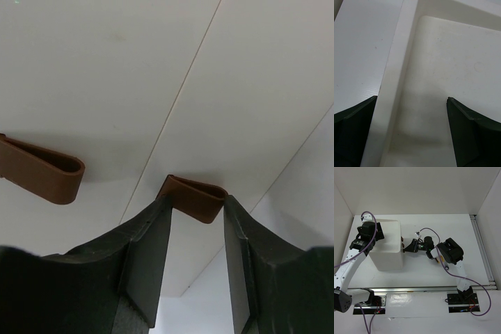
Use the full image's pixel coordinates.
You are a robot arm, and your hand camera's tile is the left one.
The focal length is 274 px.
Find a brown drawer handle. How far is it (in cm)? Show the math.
Position in the image: (195, 194)
Edge pixels: (183, 212), (199, 182)
Size in pixels = √((199 − 183)² + (212 − 182)²) = 34 px
True size ≈ 2.0 cm
Depth = focal length × true size / size in pixels = 274 × 2.0 / 34 = 16.1 cm
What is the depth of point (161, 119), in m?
0.12
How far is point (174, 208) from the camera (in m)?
0.15
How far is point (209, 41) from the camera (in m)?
0.11
